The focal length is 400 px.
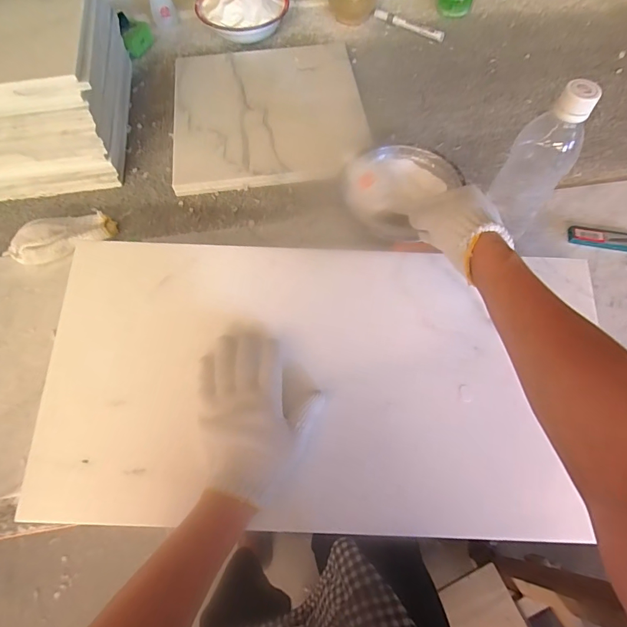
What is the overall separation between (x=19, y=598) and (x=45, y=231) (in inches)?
42.03

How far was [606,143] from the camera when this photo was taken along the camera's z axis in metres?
0.614

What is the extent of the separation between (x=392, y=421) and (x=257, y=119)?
19.65 inches

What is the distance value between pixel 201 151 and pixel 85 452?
1.430 feet

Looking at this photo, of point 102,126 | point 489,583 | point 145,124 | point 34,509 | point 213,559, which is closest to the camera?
point 213,559

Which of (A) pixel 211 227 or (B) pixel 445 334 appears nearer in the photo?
(B) pixel 445 334

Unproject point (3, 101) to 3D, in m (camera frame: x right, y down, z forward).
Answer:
(-0.371, -0.254, 0.472)

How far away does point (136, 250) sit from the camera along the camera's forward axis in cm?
45.7

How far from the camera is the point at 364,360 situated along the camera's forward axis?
17.31 inches

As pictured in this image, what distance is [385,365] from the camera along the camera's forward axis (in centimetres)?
44.0

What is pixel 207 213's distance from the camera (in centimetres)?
56.8

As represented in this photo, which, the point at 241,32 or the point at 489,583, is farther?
the point at 489,583

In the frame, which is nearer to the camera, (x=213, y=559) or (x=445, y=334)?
(x=213, y=559)

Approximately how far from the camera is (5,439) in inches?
16.72

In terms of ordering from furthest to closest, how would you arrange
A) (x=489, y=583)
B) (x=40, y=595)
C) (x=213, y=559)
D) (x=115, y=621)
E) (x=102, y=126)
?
(x=40, y=595) > (x=489, y=583) > (x=102, y=126) > (x=213, y=559) > (x=115, y=621)

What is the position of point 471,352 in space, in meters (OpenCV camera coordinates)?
(0.170, 0.042, 0.426)

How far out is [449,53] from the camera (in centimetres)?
72.1

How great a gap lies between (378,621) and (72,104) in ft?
2.252

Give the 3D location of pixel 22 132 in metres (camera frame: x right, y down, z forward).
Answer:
(-0.366, -0.228, 0.497)

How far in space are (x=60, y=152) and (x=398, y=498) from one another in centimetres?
59.9

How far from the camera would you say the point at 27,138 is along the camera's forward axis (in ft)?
1.653

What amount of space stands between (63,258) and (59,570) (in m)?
0.974

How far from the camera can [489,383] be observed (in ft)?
1.357
